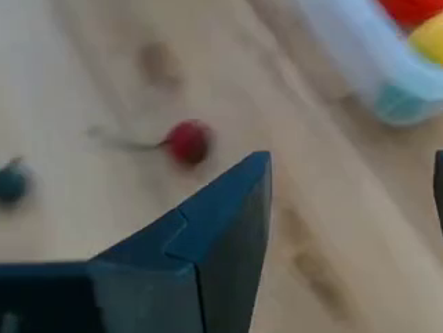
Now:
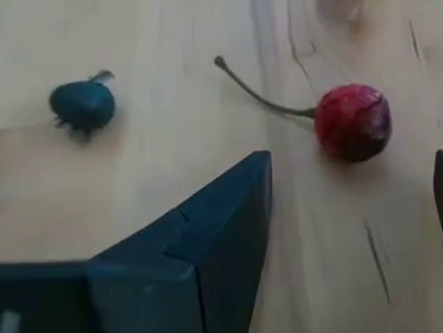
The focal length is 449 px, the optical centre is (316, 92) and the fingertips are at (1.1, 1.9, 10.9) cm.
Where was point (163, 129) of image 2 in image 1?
[68, 184]
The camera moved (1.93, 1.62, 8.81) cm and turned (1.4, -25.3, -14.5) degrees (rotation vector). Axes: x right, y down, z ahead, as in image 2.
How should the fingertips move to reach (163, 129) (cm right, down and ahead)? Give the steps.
Same point in image 1: (68, 184)
Lens distortion: small
Without the rotation = (68, 184) rotated by (-1.4, 25.3, 14.5) degrees = (272, 149)
Parallax in x = 272 − 163 = 109 px
Pixels from centre = 272 − 316 = -44 px
Depth = (focal length × move right − pixels from centre × move ahead) ÷ parallax = (449 × 1.93 − (-44) × 8.81) ÷ 109 = (866.57 − (-387.64)) ÷ 109 = 1254.21 ÷ 109 = 11.5 cm
Right of the camera = (x − centre x) × depth ÷ focal length = (163 − 316) × 11.5 ÷ 449 = -3.9 cm
Down from the camera = (y − centre y) × depth ÷ focal length = (129 − 92) × 11.5 ÷ 449 = 0.9 cm
From the fingertips = (right, down, depth) − fingertips = (-3.9, 0.9, 11.5) − (1.1, 1.9, 10.9) = (-5.0, -1.0, 0.6) cm
Between the fingers? no
